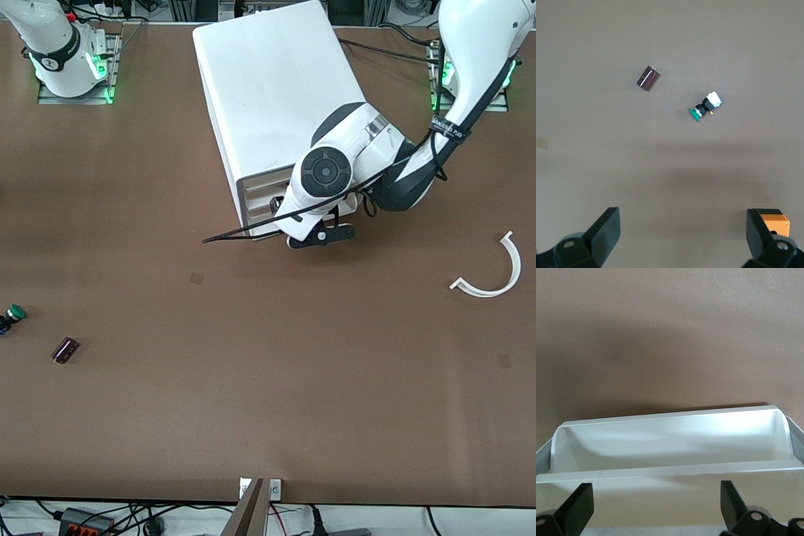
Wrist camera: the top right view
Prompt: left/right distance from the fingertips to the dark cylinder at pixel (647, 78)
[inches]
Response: 4.1 in to the left

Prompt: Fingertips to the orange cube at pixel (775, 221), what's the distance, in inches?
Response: 16.7 in

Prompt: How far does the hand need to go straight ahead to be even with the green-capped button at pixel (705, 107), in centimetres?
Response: 35.8 cm

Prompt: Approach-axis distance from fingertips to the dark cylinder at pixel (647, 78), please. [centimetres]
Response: 35.8 cm

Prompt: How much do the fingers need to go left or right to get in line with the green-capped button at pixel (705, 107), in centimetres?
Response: 2.9 cm to the right

